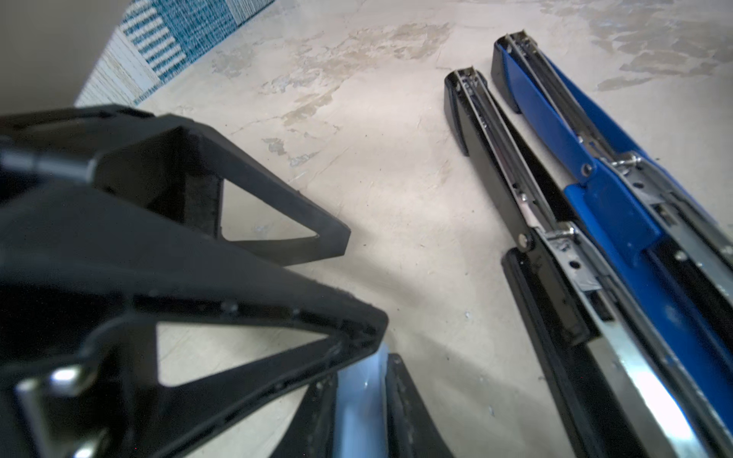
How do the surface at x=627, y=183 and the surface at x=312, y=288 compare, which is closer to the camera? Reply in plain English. The surface at x=312, y=288, I think.
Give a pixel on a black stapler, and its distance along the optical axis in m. x=488, y=151, 0.15 m
